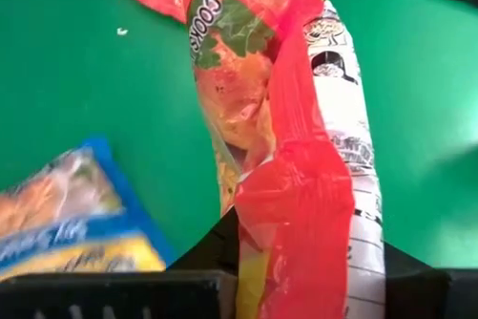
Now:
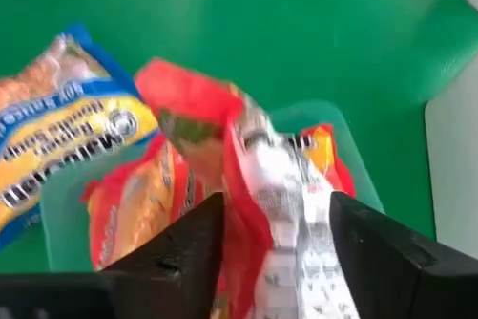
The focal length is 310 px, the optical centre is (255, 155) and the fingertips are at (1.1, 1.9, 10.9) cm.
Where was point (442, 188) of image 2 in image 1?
out of view
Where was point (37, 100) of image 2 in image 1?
[28, 236]
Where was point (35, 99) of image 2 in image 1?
[26, 233]
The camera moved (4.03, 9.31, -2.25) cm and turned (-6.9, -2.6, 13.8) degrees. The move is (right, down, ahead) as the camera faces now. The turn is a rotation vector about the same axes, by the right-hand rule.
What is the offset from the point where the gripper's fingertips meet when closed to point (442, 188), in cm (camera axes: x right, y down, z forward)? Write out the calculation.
In image 1: out of view, so can't triangulate
Estimated depth ≈ 25.0 cm
Right of the camera ≈ 15.3 cm
Down from the camera ≈ 2.7 cm
Offset = (right, down, depth) − fingertips = (15.3, 2.7, 25.0) − (1.1, 1.9, 10.9) = (14.2, 0.8, 14.1) cm
Is that point where the fingertips would close? no
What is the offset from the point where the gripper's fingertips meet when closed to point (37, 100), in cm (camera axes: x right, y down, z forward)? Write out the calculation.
In image 1: (28, 236)
Lens distortion: small
With the camera's turn undone = (28, 236) rotated by (6.9, 2.6, -13.8) degrees = (75, 242)
Shift in y = 242 − 100 = 142 px
Pixels from centre = 242 − 155 = 87 px
Depth = (focal length × move down − pixels from centre × move ahead) / shift = (310 × 9.31 − 87 × (-2.25)) / 142 = (2886.1 − (-195.75)) / 142 = 3081.85 / 142 = 21.7 cm
Right of the camera ≈ -15.4 cm
Down from the camera ≈ -3.9 cm
Offset = (right, down, depth) − fingertips = (-15.4, -3.9, 21.7) − (1.1, 1.9, 10.9) = (-16.5, -5.8, 10.8) cm
Is that point where the fingertips would close? no
